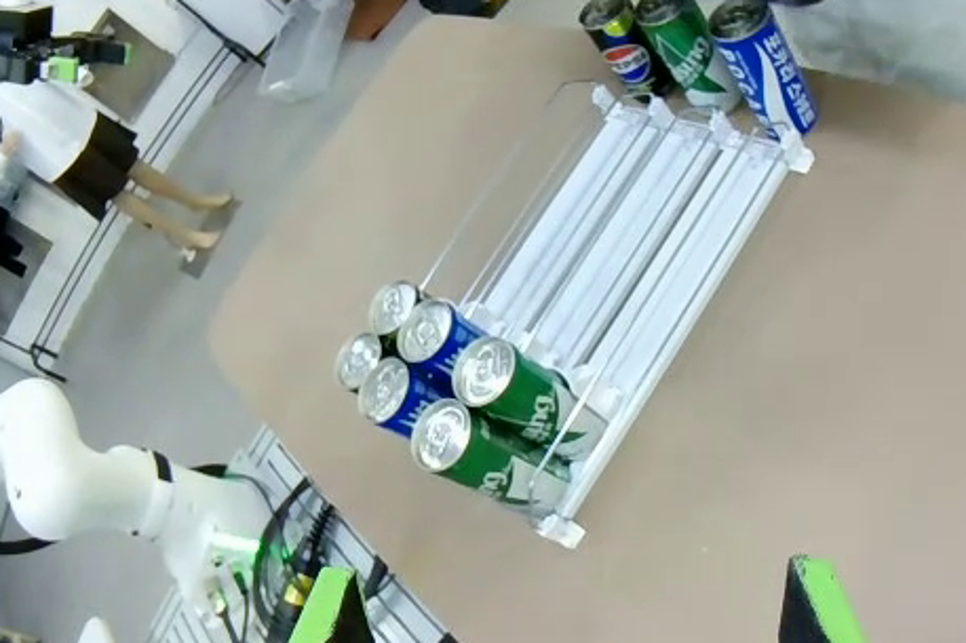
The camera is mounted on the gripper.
> If the image were rotated 180 degrees, which side of the Pepsi can near (606, 17) would the blue can near (433, 338) be on, right or left?
1: left 2: right
2
> In a coordinate system for this image where y increases upward, would the green can near (528, 397) get a higher y value than the Pepsi can near (606, 17)?
1: yes 2: no
2
> To put a marker next to the Pepsi can near (606, 17) on the side nearest the blue can near (433, 338), should it go on the right or left of the Pepsi can near (606, 17) in the photo?
1: left 2: right
1
